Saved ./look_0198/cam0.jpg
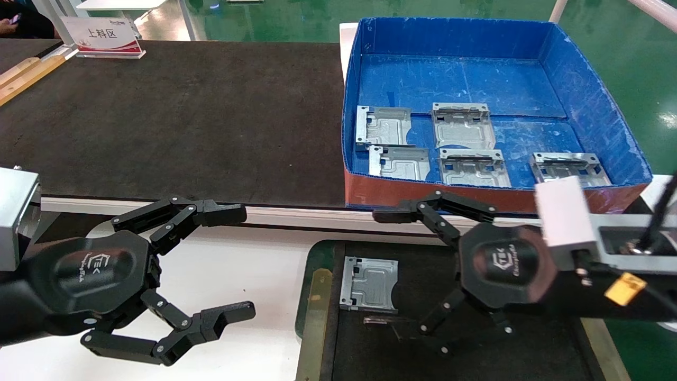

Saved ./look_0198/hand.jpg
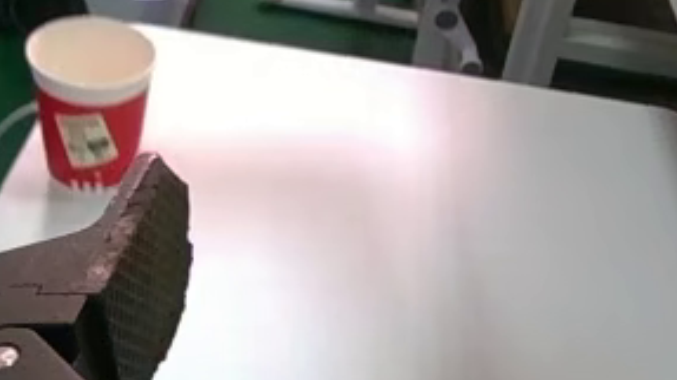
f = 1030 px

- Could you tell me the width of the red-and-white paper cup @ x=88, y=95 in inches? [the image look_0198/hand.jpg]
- 2.9 inches
